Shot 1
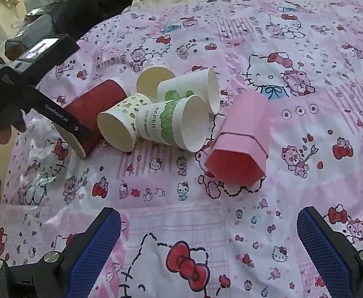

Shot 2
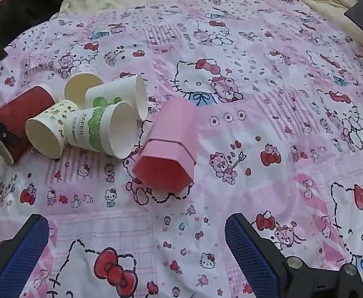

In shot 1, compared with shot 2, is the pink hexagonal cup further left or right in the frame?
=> right
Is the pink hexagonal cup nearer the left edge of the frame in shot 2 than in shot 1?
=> yes
